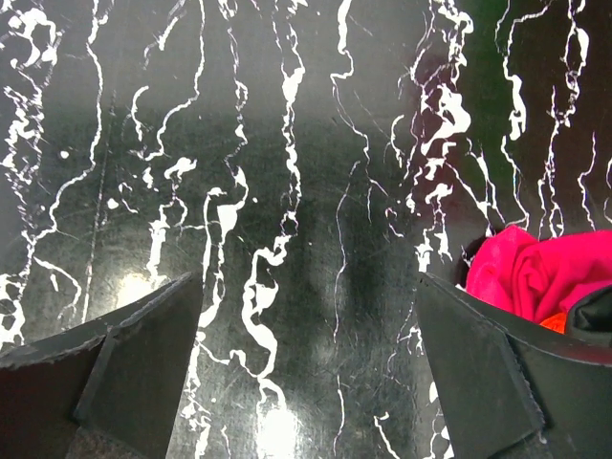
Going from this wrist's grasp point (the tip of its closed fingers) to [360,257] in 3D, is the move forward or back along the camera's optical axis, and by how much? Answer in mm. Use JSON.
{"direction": "forward", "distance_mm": 121}

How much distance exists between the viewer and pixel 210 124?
271mm

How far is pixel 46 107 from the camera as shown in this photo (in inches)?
10.31

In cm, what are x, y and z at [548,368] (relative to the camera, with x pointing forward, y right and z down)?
(6.6, 4.3, 2.4)

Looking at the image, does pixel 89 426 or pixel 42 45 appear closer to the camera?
pixel 89 426

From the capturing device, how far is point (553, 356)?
0.224 feet

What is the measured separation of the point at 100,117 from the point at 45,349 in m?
0.236

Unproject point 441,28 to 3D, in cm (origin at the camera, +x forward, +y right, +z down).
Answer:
(29.4, 10.4, -16.3)

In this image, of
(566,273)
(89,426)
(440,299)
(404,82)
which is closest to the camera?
(89,426)

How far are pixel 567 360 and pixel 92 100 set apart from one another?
0.307m

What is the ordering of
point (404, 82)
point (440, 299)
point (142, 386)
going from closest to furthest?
point (142, 386)
point (440, 299)
point (404, 82)

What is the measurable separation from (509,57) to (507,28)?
0.025m

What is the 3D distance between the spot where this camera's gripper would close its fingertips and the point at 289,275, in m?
0.117

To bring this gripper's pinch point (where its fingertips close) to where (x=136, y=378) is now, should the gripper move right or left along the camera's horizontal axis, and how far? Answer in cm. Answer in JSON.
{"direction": "left", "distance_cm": 4.2}

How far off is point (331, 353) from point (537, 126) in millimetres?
238

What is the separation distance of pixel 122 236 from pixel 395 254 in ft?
0.632

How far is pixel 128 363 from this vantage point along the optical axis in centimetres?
9.1

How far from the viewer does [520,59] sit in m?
0.297

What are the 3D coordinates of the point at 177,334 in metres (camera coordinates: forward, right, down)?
(0.123, -0.044, 0.033)

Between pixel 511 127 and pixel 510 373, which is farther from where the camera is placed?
pixel 511 127

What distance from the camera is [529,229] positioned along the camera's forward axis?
0.930 ft

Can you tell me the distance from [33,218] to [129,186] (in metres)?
0.067

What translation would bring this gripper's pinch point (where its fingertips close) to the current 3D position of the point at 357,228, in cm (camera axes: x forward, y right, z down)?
(12.3, 3.6, -2.3)

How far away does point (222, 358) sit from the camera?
0.840ft

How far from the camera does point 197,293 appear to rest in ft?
0.479

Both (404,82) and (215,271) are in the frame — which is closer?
(215,271)

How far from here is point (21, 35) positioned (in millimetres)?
265
